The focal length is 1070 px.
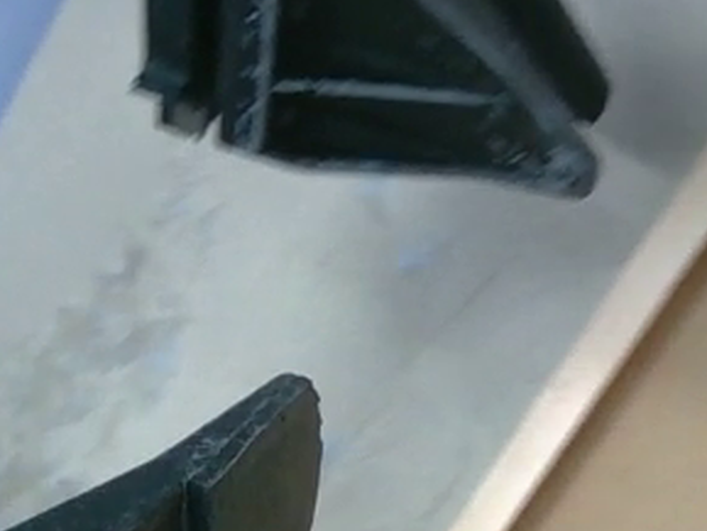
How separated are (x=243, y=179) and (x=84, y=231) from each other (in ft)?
0.367

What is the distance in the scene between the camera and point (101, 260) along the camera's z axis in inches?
19.07

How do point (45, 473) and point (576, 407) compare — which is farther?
point (45, 473)

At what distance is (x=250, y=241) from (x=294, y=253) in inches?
1.07

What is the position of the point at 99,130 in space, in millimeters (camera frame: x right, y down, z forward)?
(-113, -62, 519)

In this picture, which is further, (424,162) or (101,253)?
(101,253)

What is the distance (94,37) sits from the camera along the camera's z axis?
54.8 cm

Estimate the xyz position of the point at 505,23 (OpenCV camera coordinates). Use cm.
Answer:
(3.3, -5.2, 22.9)

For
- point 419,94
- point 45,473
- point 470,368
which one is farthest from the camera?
point 45,473

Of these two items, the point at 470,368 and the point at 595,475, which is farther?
the point at 470,368

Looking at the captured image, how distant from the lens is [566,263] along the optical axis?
0.958 feet

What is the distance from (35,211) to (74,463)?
0.144 meters

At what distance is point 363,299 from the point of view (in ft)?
1.152

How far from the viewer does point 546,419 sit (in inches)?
10.11

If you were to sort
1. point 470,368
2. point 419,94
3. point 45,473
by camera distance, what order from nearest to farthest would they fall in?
point 419,94
point 470,368
point 45,473

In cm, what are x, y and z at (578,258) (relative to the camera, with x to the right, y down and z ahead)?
(6.3, -0.2, 28.9)

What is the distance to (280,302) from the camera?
38.4 cm

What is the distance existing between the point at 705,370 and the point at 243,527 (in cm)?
15.8

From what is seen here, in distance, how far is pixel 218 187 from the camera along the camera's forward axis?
1.419 ft

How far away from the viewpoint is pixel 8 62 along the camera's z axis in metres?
0.647

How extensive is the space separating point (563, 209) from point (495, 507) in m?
0.087

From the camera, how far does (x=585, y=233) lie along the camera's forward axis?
0.290 metres

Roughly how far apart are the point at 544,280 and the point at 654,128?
52 millimetres
